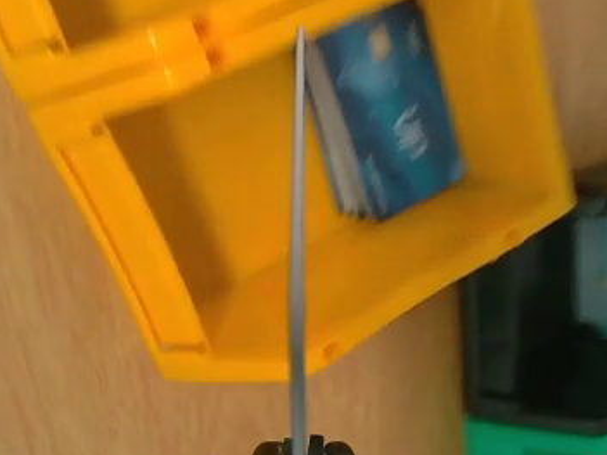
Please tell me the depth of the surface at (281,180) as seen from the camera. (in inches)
Its depth is about 12.1 in.

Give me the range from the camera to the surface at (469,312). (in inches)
The depth is 13.0 in.

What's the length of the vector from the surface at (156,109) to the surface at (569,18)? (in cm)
Roughly 22.7 cm.

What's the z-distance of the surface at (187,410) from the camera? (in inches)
I'd estimate 12.3 in.

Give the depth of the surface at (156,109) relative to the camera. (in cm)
About 27.6 cm.

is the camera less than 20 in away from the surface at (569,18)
yes

